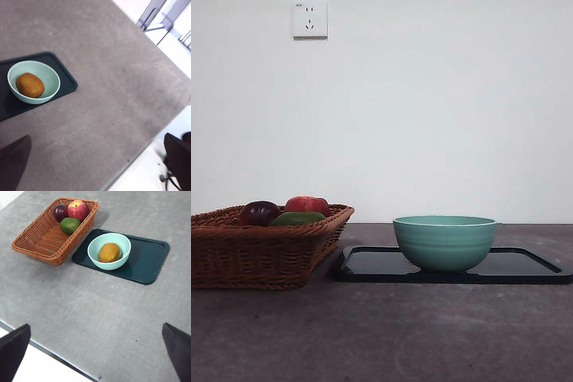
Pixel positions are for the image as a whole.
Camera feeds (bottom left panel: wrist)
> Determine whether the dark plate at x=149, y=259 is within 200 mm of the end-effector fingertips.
No.
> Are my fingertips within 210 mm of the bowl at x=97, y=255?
No.
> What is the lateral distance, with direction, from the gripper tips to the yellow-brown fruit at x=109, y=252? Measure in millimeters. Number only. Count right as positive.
36
